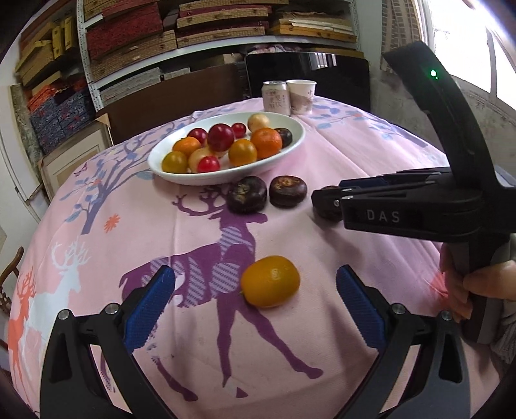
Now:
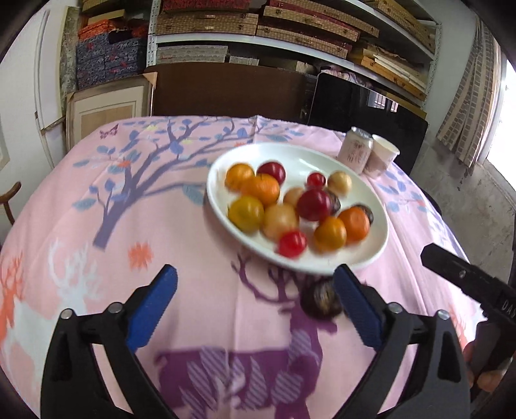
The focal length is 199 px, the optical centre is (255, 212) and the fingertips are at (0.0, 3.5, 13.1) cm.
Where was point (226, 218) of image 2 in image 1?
[162, 171]
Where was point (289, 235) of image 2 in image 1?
[202, 161]
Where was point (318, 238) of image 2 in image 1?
[231, 158]
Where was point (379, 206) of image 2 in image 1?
[298, 125]
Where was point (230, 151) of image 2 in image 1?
[166, 137]
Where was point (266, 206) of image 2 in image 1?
[188, 154]
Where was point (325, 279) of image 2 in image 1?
[240, 180]
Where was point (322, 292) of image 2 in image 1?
[239, 189]
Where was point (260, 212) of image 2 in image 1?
[183, 158]
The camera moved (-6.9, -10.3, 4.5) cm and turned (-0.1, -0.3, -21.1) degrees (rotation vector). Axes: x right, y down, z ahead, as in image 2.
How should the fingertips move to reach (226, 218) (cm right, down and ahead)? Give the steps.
In image 1: (162, 171)
Lens distortion: too large to triangulate
Estimated depth ≈ 20.3 cm
Right of the camera = (x - centre x) * depth / focal length = (226 - 255) * 20.3 / 199 = -3.0 cm
Down from the camera = (y - centre y) * depth / focal length = (218 - 212) * 20.3 / 199 = 0.6 cm
Offset = (right, down, depth) - fingertips = (-3.0, 0.6, 20.3) - (0.0, 3.5, 13.1) = (-3.0, -2.9, 7.2) cm
Would the fingertips close on that exact spot? no
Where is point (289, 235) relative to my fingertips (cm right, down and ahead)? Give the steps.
In image 1: (202, 161)
Lens distortion: small
With the camera's turn undone = (202, 161) rotated by (0.1, 0.3, 21.1) degrees = (225, 145)
Parallax in y = 145 - 235 = -90 px
Pixels from centre = 145 - 212 = -67 px
Depth = (focal length * move down - pixels from centre * move ahead) / parallax = (199 * (-10.3) - (-67) * 4.5) / (-90) = (-2049.7 - (-301.5)) / (-90) = -1748.2 / (-90) = 19.4 cm
Right of the camera = (x - centre x) * depth / focal length = (289 - 255) * 19.4 / 199 = 3.3 cm
Down from the camera = (y - centre y) * depth / focal length = (235 - 212) * 19.4 / 199 = 2.2 cm
Offset = (right, down, depth) - fingertips = (3.3, 2.2, 19.4) - (0.0, 3.5, 13.1) = (3.3, -1.3, 6.3) cm
Would the fingertips close on that exact spot? no
